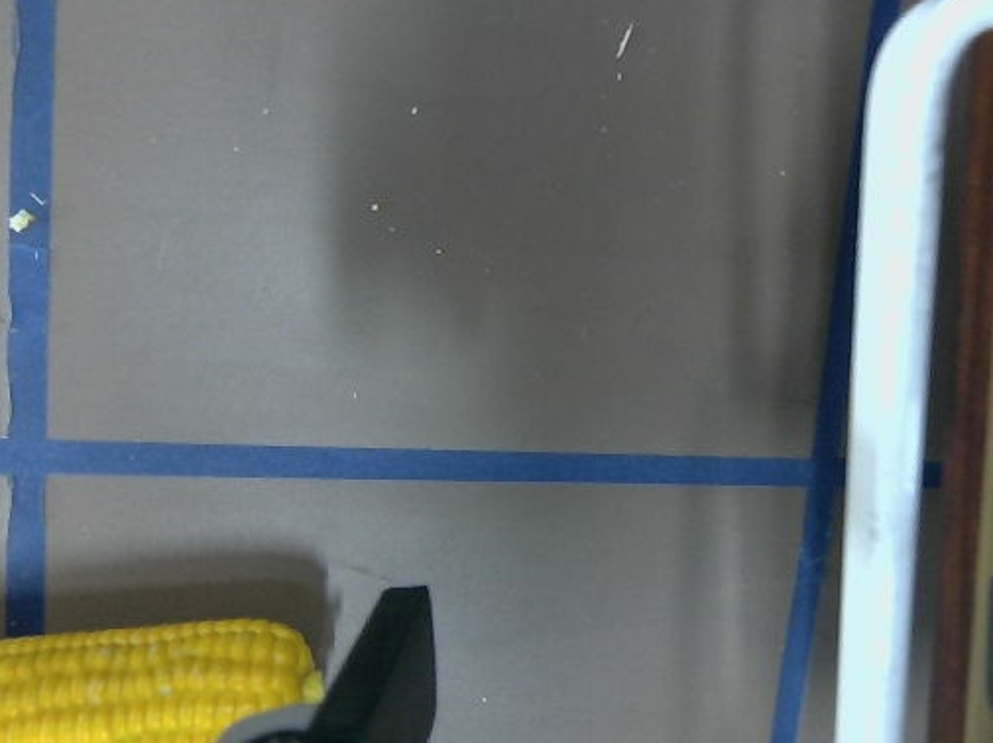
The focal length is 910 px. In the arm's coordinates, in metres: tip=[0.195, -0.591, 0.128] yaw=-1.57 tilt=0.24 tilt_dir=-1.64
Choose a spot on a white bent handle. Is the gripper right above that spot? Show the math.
White bent handle: at (905, 134)
Going straight down, the gripper lands at: (575, 405)
Gap right in the picture: about 0.027 m
Gap up in the picture: about 0.081 m
Picture right, in the arm's axes = (cos(yaw), sin(yaw)) = (cos(-1.57), sin(-1.57)) = (0.001, -1.000)
Picture up, in the arm's axes = (-sin(yaw), cos(yaw)) = (1.000, 0.001)
Move = gap right * picture right + gap up * picture up = 0.027 * (0.001, -1.000) + 0.081 * (1.000, 0.001) = (0.081, -0.027) m
Target = tip + move = (0.195, -0.591) + (0.081, -0.027) = (0.276, -0.618) m
Length of the move = sqrt(0.081^2 + (-0.027)^2) = 0.085 m
Lined up (within 0.02 m)? 0.085 >= 0.02, so no
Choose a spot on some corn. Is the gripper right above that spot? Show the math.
Corn: at (166, 683)
Going straight down, the gripper lands at: (575, 405)
Gap right in the picture: about -0.116 m
Gap up in the picture: about -0.056 m
Picture right, in the arm's axes = (cos(yaw), sin(yaw)) = (cos(-1.57), sin(-1.57)) = (0.001, -1.000)
Picture up, in the arm's axes = (-sin(yaw), cos(yaw)) = (1.000, 0.001)
Move = gap right * picture right + gap up * picture up = -0.116 * (0.001, -1.000) + (-0.056) * (1.000, 0.001) = (-0.056, 0.116) m
Target = tip + move = (0.195, -0.591) + (-0.056, 0.116) = (0.139, -0.475) m
Length of the move = sqrt((-0.056)^2 + 0.116^2) = 0.129 m
Lined up (within 0.02 m)? 0.129 >= 0.02, so no
